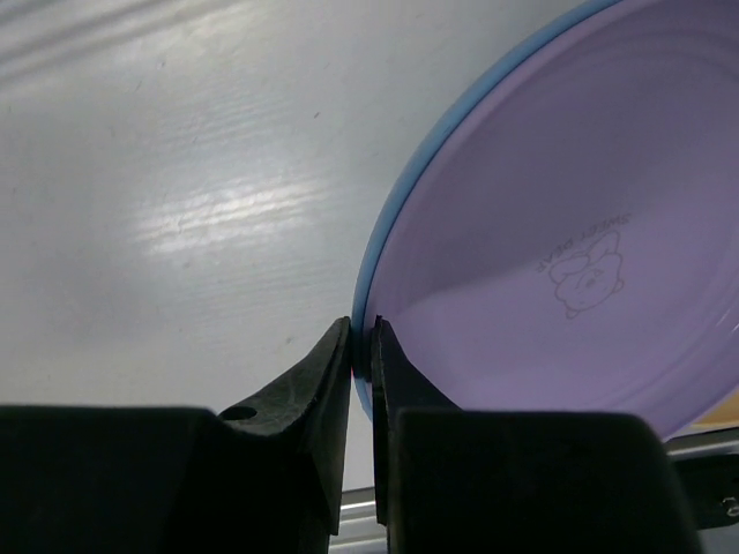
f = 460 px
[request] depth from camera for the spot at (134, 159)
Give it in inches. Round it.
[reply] 8 in
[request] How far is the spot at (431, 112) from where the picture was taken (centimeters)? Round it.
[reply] 20 cm
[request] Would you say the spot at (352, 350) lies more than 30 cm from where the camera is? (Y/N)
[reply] N
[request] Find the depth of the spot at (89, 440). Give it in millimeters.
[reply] 33 mm
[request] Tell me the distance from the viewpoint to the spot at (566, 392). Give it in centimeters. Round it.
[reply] 19 cm
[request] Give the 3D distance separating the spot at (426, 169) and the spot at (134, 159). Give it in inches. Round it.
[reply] 6 in
